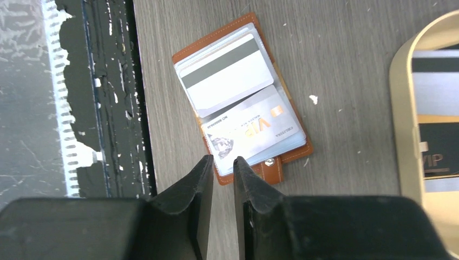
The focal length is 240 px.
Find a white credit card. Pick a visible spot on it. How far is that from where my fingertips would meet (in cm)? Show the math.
Where the fingertips would meet: pixel (221, 161), depth: about 14.9 cm
White credit card: pixel (257, 124), depth: about 23.6 cm
Forward = object depth - fingertip depth = 23.6 - 14.9 = 8.7 cm
Right of the fingertips: about 3.4 cm
Down from the fingertips: about -2.7 cm
Straight-line distance = sqrt(forward^2 + right^2 + down^2) = sqrt(8.7^2 + 3.4^2 + (-2.7)^2) = 9.7 cm
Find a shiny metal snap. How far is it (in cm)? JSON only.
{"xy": [270, 162], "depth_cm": 23.3}
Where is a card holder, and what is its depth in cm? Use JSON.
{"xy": [230, 33], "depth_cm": 23.7}
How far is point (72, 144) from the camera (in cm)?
30.8
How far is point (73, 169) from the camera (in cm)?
30.9
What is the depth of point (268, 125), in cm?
23.3
